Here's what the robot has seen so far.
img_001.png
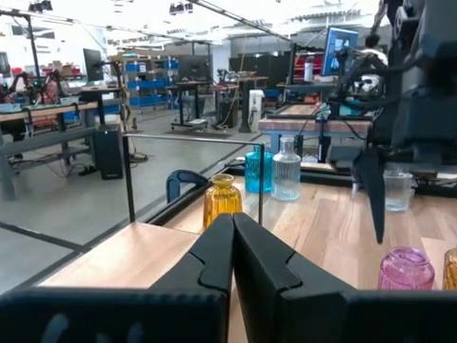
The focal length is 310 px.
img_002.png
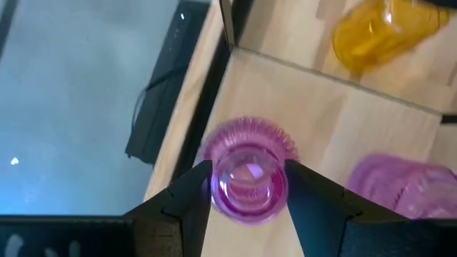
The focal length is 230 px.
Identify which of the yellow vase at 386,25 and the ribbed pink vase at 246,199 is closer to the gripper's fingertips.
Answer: the ribbed pink vase
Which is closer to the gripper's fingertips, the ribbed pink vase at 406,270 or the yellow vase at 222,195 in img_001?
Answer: the ribbed pink vase
